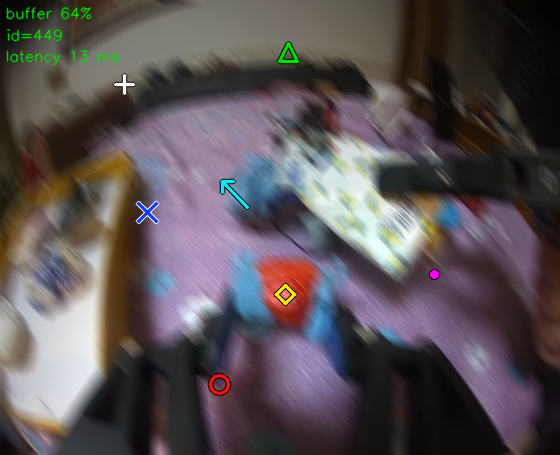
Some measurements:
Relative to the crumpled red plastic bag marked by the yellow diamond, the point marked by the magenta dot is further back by fifty-eight millimetres.
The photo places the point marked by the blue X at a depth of two hundred one millimetres.
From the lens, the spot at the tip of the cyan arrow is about two hundred forty-two millimetres away.
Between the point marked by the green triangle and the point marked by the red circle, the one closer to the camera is the point marked by the red circle.
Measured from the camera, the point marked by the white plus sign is one thousand one hundred thirty-three millimetres away.
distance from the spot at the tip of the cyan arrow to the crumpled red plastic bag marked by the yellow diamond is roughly one hundred eighty-seven millimetres
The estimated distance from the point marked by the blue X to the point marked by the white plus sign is one thousand nine hundred ninety-one millimetres.
